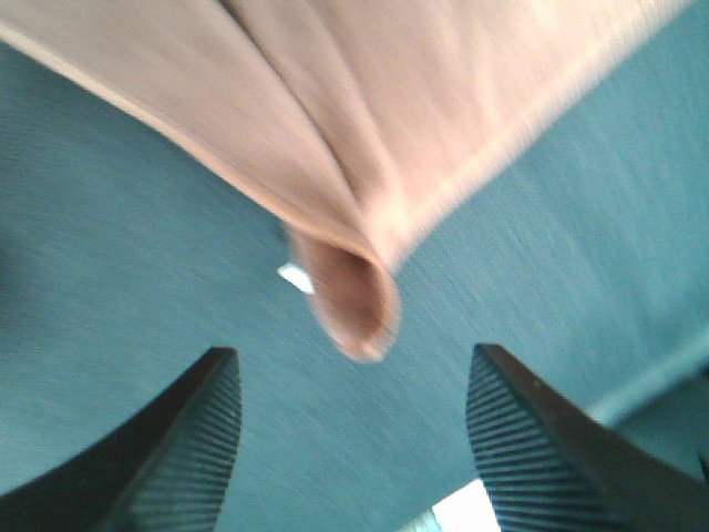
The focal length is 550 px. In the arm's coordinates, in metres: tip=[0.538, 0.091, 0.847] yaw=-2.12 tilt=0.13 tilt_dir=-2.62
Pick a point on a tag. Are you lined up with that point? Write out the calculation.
Tag: pixel (295, 276)
Going straight down, the gripper lands at: (320, 224)
Gap right in the image ≈ -0.009 m
Gap up in the image ≈ -0.033 m
Image right, in the arm's axes = (cos(yaw), sin(yaw)) = (cos(-2.12), sin(-2.12)) = (-0.522, -0.853)
Image up, in the arm's axes = (-sin(yaw), cos(yaw)) = (0.853, -0.522)
Move = gap right × image right + gap up × image up = -0.009 × (-0.522, -0.853) + (-0.033) × (0.853, -0.522) = (-0.023, 0.025) m
Goal = tip + move = (0.538, 0.091) + (-0.023, 0.025) = (0.515, 0.116) m
Length of the move = √((-0.023)² + 0.025²) = 0.034 m
Lined up (within 0.02 m)? 0.034 ≥ 0.02, so no
